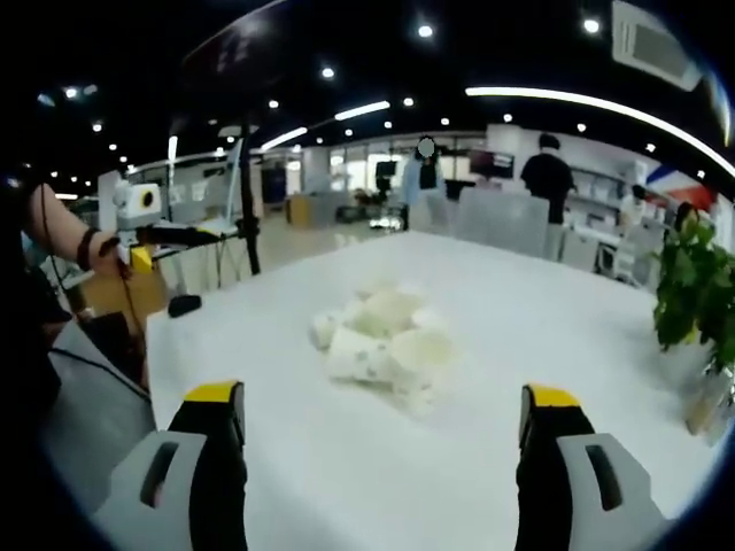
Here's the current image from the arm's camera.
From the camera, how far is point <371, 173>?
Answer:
~5413 millimeters.
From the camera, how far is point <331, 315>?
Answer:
~366 millimeters.
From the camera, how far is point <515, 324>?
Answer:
~433 millimeters.
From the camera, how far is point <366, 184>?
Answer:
~5510 millimeters.
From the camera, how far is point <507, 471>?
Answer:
~168 millimeters.
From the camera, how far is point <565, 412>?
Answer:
~63 millimeters.
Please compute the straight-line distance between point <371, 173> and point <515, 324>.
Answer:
~5632 millimeters.
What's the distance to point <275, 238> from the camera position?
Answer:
~4406 millimeters.
